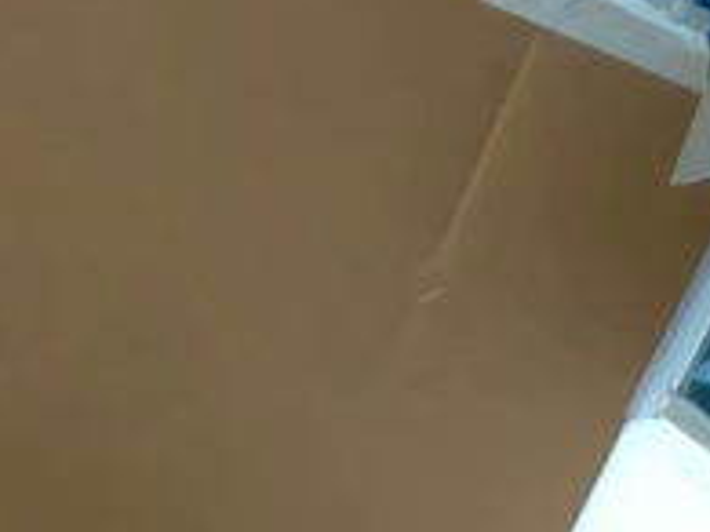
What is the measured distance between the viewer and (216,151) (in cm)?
58.3

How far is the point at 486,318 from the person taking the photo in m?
0.715

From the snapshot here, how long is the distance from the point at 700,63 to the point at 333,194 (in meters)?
0.251

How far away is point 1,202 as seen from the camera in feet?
1.789

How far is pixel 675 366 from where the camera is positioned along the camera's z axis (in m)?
0.828

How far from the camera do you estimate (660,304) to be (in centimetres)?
78.9

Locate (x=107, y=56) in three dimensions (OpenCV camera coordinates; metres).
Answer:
(-0.098, -0.086, 0.540)

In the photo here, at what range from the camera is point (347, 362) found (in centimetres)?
67.5

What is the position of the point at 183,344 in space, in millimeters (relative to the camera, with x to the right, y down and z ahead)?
(-81, 40, 619)

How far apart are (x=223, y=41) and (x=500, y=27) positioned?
0.490 feet

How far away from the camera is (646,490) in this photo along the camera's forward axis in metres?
0.817

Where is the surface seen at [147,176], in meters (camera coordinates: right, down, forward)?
(-0.088, -0.038, 0.571)

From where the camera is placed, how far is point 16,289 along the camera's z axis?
566 millimetres

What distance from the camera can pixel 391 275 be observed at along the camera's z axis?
2.181 ft
